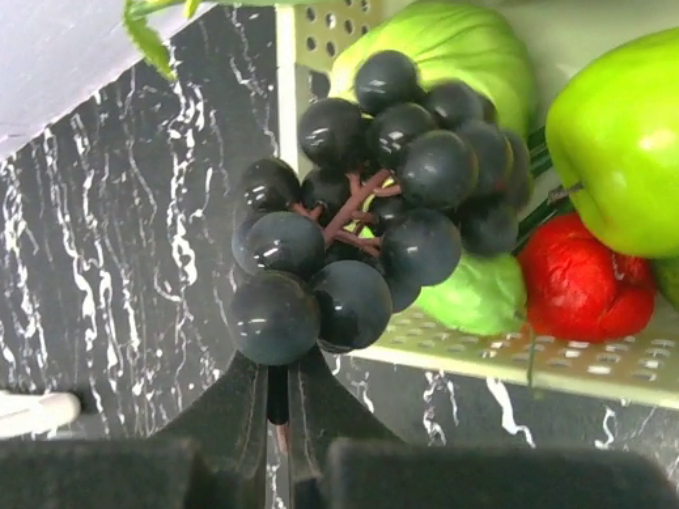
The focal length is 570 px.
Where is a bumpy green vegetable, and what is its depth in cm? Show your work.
Pixel: (461, 45)
Endpoints: (358, 40), (532, 77)
Size in pixels = sqrt((532 - 358)^2 + (77 - 40)^2) = 178 px
Physical size ≈ 7.9 cm
Depth = focal length * physical size / size in pixels = 570 * 7.9 / 178 = 25.3 cm
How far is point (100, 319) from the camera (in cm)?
57.8
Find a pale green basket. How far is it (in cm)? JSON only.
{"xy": [577, 15], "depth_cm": 26.7}
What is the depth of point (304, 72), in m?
0.289
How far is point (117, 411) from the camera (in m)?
0.575
